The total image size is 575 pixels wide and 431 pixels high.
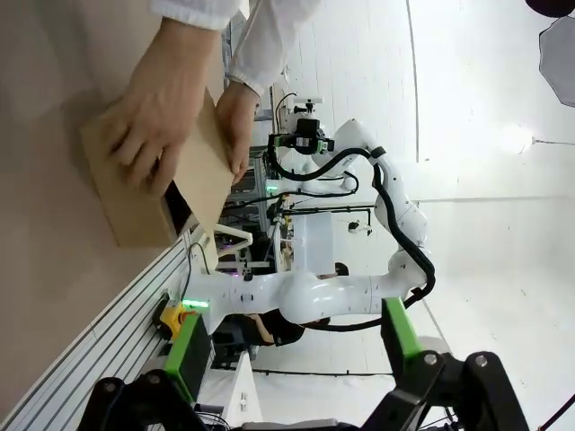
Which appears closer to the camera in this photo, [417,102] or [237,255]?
[237,255]

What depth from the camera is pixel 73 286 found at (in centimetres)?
29.9

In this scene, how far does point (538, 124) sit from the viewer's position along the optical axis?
367.9 centimetres

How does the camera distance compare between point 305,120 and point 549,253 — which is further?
point 549,253

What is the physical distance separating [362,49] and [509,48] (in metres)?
2.232

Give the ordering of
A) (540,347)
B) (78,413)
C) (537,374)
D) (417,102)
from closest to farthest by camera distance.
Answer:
1. (78,413)
2. (537,374)
3. (540,347)
4. (417,102)

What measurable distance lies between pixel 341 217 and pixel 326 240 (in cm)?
49.4

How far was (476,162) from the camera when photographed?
4035mm

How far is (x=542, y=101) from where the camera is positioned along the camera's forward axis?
3.550 metres

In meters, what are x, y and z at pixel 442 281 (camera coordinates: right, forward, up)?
(2.328, 4.489, -0.921)

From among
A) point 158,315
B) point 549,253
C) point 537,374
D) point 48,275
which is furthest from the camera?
point 549,253

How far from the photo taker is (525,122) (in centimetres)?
371.3

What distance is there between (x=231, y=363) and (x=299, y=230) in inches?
58.30

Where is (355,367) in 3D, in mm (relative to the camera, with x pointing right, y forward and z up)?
(681, 3035, -1497)

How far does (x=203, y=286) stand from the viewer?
88.9 cm

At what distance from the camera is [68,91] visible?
0.281m

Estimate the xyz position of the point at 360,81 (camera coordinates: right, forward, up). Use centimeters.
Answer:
(92.6, 384.2, 178.6)

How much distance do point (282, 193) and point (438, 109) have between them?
270.2cm

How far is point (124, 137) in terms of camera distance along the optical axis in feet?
1.009

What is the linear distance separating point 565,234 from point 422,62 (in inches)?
145.48

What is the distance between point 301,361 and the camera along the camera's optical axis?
126.17 inches

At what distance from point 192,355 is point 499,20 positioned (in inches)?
206.63

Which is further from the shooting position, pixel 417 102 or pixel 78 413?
pixel 417 102
